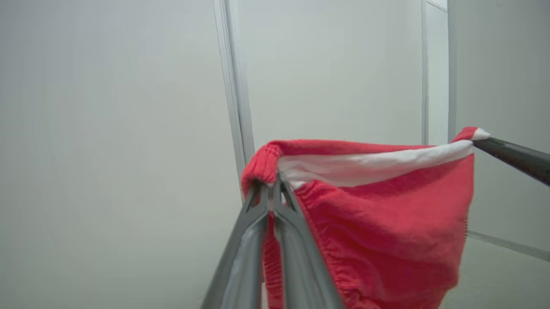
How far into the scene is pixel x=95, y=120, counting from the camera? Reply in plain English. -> The depth of pixel x=95, y=120 is 472 millimetres.
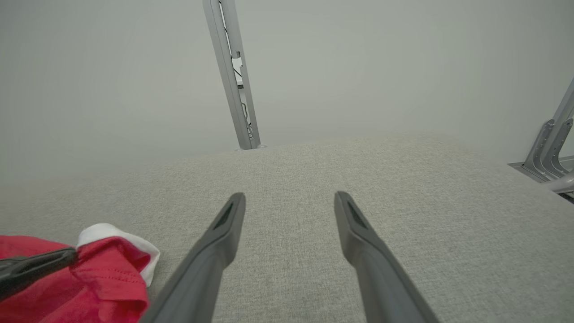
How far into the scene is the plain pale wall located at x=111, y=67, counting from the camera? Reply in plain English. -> The depth of the plain pale wall located at x=111, y=67 is 554 millimetres.
